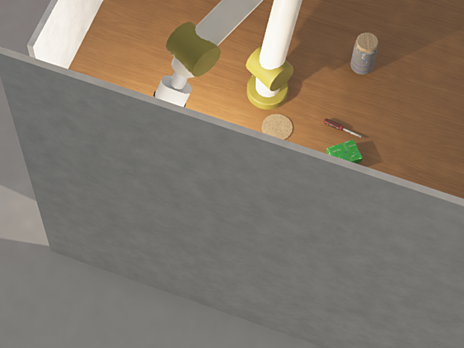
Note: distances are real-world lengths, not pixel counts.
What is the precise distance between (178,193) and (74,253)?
2.995 ft

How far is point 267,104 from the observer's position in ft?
11.93

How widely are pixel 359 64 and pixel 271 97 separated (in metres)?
0.31

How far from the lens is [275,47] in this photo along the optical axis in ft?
11.23

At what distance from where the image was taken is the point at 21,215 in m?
4.37

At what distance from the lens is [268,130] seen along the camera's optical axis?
3.62 m

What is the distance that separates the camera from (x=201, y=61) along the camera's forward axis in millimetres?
3039

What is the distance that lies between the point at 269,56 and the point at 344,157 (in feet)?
1.31

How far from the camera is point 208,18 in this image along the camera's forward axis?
3055mm

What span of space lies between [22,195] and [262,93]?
1240 millimetres

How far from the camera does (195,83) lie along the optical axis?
12.151ft

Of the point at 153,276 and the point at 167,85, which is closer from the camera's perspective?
the point at 167,85

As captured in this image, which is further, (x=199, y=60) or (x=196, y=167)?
(x=196, y=167)

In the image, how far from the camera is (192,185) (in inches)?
132.91

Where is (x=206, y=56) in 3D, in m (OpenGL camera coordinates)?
(-0.069, 0.312, -3.036)

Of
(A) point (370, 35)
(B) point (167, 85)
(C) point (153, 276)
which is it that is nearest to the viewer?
(B) point (167, 85)

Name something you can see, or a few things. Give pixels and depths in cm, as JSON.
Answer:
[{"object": "jar", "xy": [364, 53], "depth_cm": 362.3}, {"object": "screwdriver", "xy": [338, 126], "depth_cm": 362.3}]

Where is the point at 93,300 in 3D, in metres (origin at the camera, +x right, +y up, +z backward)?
(-0.514, -0.468, -4.219)
